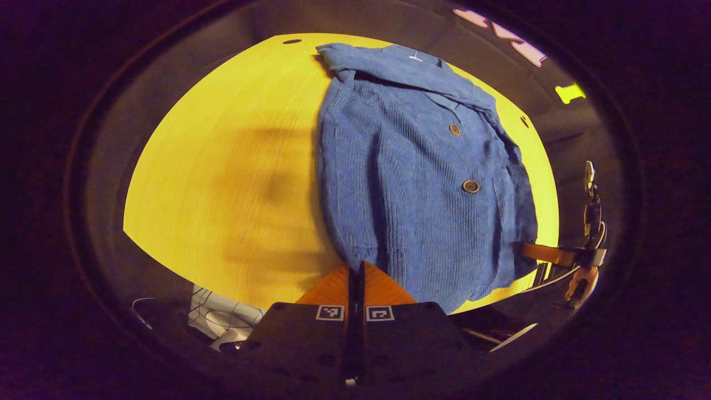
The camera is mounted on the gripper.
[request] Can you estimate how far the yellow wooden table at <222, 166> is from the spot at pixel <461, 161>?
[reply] 12 inches
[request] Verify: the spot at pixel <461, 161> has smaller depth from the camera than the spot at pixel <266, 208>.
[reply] no
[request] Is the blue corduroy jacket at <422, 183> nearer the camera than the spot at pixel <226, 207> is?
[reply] no
